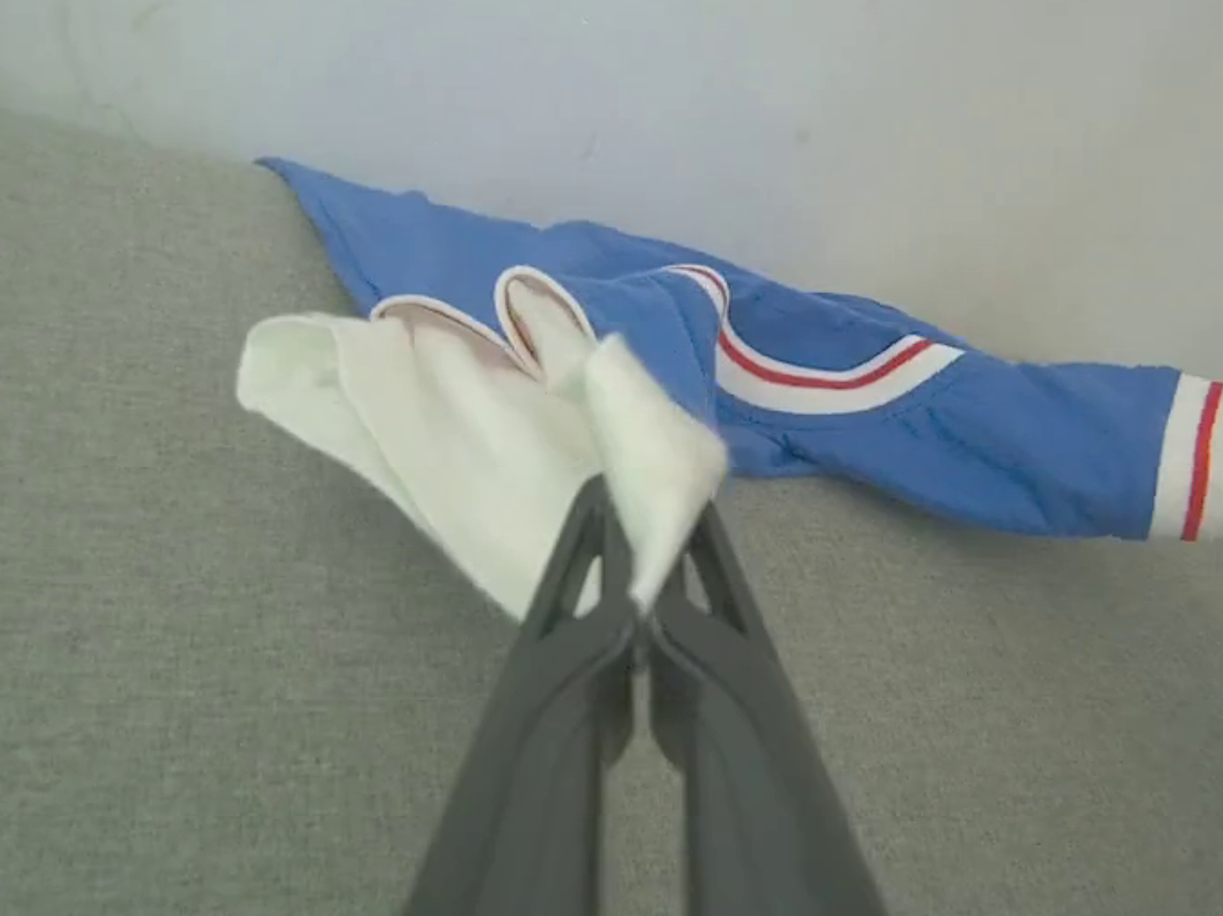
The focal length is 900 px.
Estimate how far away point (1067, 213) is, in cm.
64.5
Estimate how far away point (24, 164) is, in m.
0.30
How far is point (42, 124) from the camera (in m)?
0.33
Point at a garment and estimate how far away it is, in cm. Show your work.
Location: (1027, 446)
Endpoints: (927, 510), (964, 343)
Span in the image = sqrt((964 - 927)^2 + (510 - 343)^2) = 171 px
Physical span ≈ 6.3 cm
Depth = focal length * physical span / span in the image = 900 * 6.3 / 171 = 33.2 cm
